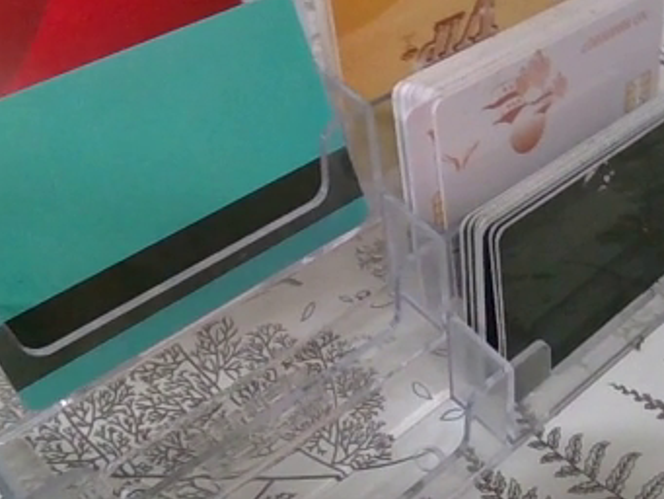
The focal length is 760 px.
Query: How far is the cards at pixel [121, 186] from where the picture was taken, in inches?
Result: 6 in
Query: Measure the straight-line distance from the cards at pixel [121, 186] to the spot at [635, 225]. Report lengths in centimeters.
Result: 13 cm
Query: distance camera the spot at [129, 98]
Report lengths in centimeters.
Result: 15 cm
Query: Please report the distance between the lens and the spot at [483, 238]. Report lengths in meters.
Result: 0.17 m
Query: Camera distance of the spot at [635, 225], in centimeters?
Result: 20 cm
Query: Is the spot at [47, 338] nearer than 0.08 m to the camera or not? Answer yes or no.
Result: no
